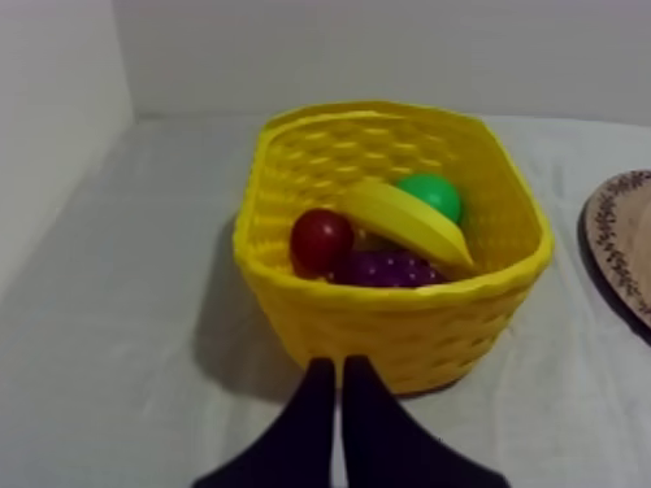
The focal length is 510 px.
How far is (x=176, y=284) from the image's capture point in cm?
42.6

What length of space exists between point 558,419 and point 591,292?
141 millimetres

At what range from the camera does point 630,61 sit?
1.976ft

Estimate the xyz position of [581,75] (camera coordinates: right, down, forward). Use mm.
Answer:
(368, -243, 628)

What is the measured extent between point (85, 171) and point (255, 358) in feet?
1.270

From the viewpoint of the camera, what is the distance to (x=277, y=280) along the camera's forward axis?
0.826ft

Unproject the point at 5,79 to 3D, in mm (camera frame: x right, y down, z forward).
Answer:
(-322, -166, 412)

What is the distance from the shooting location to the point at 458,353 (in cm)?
28.8

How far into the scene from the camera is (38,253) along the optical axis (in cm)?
47.6

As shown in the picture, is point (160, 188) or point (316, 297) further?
point (160, 188)

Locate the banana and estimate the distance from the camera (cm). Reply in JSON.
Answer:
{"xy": [408, 221], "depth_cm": 37.0}

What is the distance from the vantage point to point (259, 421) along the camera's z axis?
31.1cm

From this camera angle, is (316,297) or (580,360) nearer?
(316,297)

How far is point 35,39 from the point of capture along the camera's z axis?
0.454 m

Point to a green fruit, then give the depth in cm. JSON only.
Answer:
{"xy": [429, 195], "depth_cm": 39.7}

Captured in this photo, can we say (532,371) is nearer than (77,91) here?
Yes

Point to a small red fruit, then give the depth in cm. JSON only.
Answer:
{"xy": [320, 238], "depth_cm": 40.2}

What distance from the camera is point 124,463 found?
28.8 cm

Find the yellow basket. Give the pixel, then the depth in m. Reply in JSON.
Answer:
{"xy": [390, 339], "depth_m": 0.264}

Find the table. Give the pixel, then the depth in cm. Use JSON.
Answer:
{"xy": [85, 339], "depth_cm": 38.0}

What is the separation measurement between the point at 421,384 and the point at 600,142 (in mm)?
490

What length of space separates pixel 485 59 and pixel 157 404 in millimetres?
588
